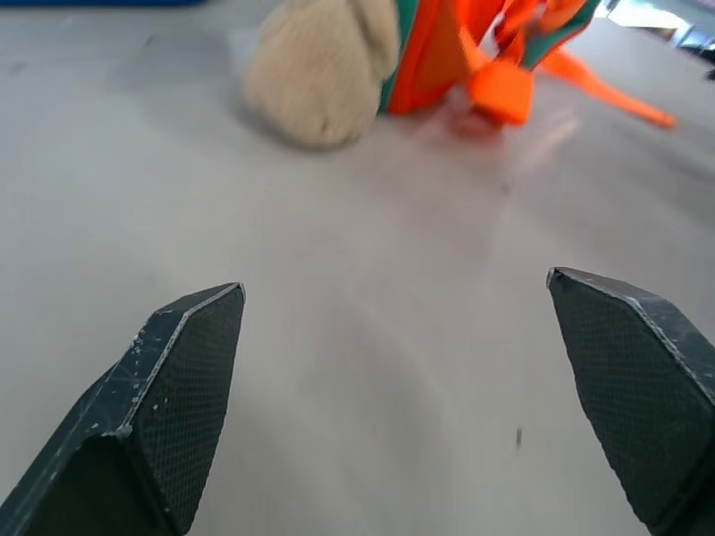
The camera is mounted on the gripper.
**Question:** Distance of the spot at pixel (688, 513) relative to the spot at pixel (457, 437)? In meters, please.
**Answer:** 0.088

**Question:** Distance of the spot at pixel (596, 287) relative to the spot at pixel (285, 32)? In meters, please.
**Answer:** 0.192

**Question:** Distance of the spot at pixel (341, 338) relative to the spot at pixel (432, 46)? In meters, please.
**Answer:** 0.183

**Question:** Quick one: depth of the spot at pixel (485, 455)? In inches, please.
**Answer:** 5.6

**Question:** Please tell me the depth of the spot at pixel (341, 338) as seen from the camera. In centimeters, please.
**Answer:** 16.2

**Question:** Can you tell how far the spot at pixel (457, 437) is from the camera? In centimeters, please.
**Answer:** 14.5

